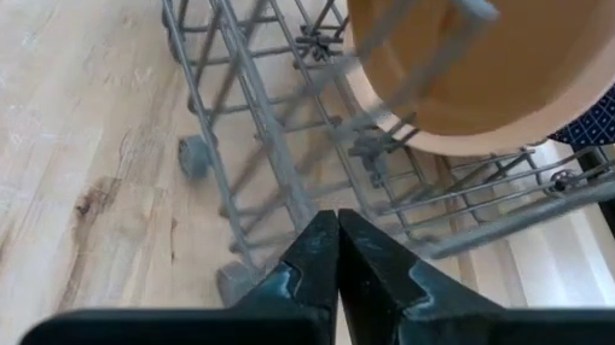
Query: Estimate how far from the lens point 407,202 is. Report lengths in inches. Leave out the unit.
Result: 11.7
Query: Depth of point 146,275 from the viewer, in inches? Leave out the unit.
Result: 7.8
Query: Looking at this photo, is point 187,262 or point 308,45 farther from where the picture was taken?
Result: point 308,45
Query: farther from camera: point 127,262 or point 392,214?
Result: point 392,214
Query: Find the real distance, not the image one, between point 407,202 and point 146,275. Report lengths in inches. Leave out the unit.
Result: 7.4
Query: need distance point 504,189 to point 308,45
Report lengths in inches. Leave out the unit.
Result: 8.4
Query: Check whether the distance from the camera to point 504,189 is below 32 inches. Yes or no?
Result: yes
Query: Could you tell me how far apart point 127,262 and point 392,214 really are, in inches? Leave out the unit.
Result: 7.0
